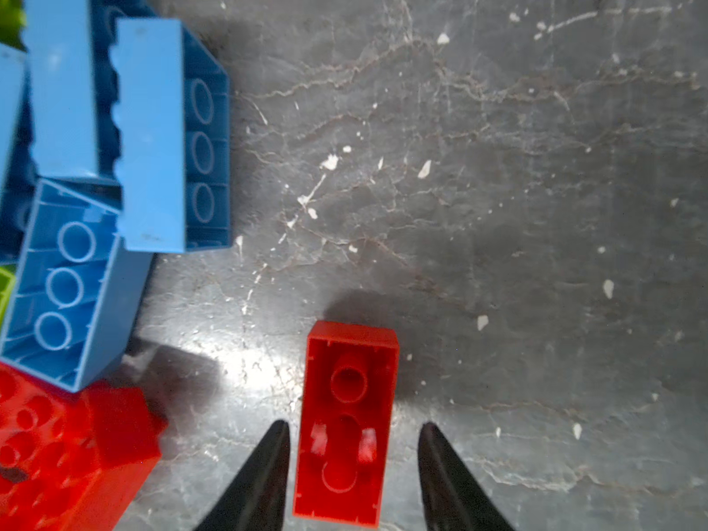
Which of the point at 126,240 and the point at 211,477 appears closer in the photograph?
the point at 126,240

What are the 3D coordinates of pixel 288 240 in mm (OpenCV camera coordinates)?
(-27, -9, 122)

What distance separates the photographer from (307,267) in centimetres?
12.3

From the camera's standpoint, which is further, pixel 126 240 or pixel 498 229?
pixel 498 229

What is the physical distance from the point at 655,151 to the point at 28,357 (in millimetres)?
243

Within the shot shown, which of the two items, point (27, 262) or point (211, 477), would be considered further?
point (211, 477)

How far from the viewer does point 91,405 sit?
0.10 m

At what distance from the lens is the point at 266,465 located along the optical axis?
77 mm

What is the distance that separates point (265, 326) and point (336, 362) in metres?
0.04

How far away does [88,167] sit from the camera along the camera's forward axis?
9.1cm

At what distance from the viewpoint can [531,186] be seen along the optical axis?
0.12m

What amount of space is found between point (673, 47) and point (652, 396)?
12.5 cm

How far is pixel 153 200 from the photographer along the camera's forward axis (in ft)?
0.30

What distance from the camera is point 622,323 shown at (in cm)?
11.8

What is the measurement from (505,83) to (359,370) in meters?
0.11

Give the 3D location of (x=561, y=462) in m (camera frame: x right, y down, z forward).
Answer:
(0.088, 0.078, 0.125)

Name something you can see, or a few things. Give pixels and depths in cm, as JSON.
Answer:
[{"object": "red brick", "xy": [348, 382], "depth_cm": 10.5}]

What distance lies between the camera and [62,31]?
88 mm
